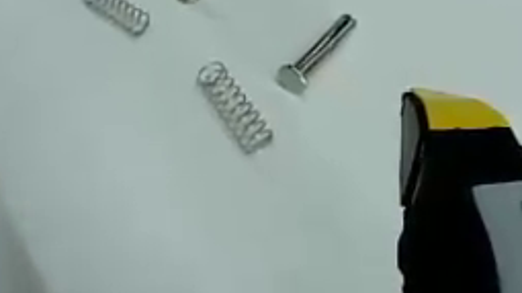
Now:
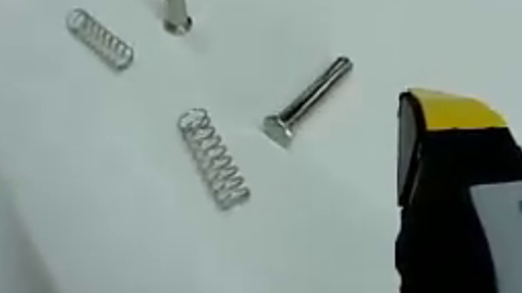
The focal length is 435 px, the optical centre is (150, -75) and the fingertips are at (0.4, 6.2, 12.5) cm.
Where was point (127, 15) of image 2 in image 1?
out of view
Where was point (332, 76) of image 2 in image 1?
[338, 32]
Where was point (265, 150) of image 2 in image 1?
[280, 100]
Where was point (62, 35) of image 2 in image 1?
[76, 8]
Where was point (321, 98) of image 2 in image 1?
[330, 51]
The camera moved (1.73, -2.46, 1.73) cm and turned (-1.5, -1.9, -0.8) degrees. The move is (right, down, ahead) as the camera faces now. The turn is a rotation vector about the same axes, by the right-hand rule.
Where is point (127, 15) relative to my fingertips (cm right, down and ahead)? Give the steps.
Same point in image 1: out of view, so can't triangulate
Depth ≈ 29.3 cm
Right of the camera = (x - centre x) · depth / focal length = (127 - 150) · 29.3 / 435 = -1.5 cm
Down from the camera = (y - centre y) · depth / focal length = (15 - (-75)) · 29.3 / 435 = 6.1 cm
Offset = (right, down, depth) - fingertips = (-1.5, 6.1, 29.3) - (0.4, 6.2, 12.5) = (-1.9, -0.1, 16.8) cm
Between the fingers? no
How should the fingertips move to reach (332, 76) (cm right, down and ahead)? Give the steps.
Same point in image 1: (338, 32)
Lens distortion: too large to triangulate
Depth ≈ 21.2 cm
Right of the camera ≈ 9.9 cm
Down from the camera ≈ 8.2 cm
Offset = (right, down, depth) - fingertips = (9.9, 8.2, 21.2) - (0.4, 6.2, 12.5) = (9.5, 2.0, 8.7) cm
Between the fingers? no
